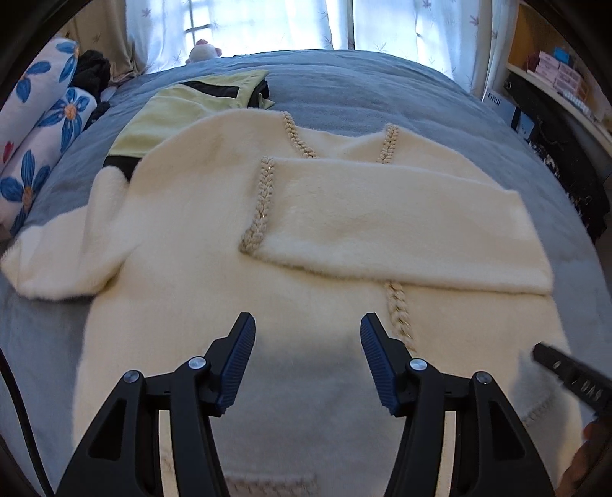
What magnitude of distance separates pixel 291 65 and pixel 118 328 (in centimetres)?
75.4

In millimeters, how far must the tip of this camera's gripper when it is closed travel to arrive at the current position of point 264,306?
49

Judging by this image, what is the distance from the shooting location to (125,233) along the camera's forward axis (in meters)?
0.196

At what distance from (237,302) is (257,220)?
75mm

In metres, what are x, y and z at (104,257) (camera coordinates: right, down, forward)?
(-0.201, -0.003, 0.173)

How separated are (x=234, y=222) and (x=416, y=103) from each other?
51.5 centimetres

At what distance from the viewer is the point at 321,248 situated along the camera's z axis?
199 millimetres

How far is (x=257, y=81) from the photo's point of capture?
0.310 m

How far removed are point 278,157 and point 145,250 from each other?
0.595 ft

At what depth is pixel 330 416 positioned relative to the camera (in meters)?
0.129

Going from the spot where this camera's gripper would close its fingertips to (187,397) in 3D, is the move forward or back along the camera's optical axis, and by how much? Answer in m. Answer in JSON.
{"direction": "back", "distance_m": 0.073}

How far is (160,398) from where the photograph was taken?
0.061 meters

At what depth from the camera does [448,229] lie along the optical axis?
0.216 m

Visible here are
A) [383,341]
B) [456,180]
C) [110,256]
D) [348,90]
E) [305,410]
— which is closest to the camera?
[383,341]

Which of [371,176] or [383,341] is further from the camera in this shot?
[371,176]

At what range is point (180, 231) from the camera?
7.96 inches

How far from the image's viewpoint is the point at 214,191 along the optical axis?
22.8 centimetres

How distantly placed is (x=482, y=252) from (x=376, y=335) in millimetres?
194

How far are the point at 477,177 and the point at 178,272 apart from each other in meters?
0.409

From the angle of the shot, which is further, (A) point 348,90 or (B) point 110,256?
(A) point 348,90

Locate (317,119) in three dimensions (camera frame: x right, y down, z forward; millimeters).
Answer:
(22, -237, 346)

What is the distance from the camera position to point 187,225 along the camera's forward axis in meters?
0.205

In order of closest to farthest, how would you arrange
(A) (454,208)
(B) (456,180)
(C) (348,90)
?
(A) (454,208)
(B) (456,180)
(C) (348,90)

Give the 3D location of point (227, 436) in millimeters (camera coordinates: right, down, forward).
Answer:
(-53, 121, 122)

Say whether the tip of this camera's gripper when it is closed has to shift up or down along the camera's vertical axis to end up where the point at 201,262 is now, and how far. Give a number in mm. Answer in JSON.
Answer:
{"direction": "up", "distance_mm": 33}

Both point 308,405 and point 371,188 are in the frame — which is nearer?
point 308,405

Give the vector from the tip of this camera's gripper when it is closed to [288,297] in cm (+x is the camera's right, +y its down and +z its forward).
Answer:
(-1.1, -0.7, 4.4)
